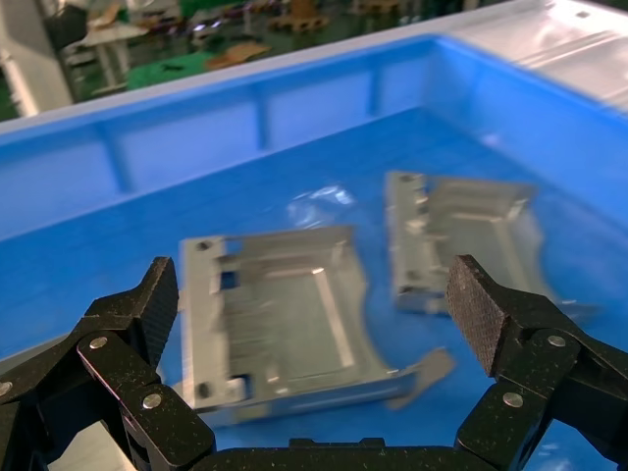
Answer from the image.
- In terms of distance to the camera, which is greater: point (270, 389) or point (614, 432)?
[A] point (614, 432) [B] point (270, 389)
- B
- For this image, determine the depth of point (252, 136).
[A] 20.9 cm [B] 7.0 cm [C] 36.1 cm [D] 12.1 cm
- C
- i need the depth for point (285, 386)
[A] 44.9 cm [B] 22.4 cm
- B
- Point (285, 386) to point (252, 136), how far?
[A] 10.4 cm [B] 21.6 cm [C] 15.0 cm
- B
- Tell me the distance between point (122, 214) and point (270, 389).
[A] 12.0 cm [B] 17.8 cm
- B
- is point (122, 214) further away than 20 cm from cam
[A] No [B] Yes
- B
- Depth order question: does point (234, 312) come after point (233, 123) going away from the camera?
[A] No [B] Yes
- A
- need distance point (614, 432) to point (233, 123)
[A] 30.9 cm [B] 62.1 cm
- A
